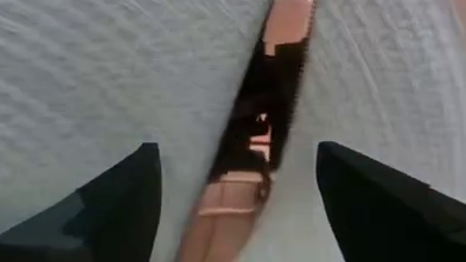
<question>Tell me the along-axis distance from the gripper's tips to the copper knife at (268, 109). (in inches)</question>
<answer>0.3 in.</answer>
